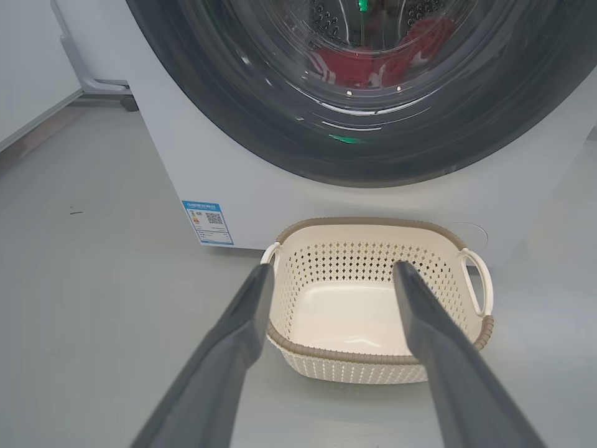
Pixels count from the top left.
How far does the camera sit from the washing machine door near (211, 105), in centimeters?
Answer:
36.8 cm.
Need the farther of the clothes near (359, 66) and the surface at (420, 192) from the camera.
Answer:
That would be the surface at (420, 192).
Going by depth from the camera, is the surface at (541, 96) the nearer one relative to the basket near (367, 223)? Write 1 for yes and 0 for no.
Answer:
1
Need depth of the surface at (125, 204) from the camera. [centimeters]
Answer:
About 66.4 cm.
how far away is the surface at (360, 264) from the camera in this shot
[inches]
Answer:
Around 20.6 in.
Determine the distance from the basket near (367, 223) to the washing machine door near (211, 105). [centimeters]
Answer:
Somewhere around 27.2 cm.
